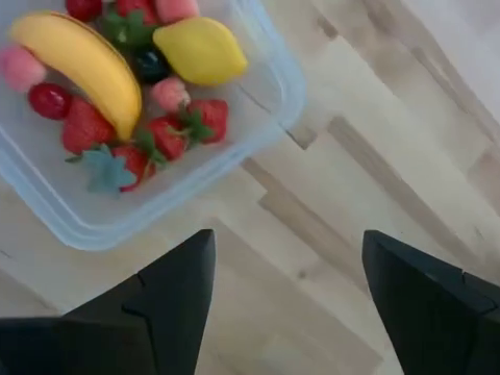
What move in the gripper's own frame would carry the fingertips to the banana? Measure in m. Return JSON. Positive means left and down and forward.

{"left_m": 0.125, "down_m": -0.056, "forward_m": 0.127}

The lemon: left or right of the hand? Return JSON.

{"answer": "left"}

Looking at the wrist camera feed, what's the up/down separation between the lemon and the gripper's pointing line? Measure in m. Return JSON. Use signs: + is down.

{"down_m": -0.064}

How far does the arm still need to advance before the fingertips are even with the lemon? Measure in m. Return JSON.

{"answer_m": 0.140}

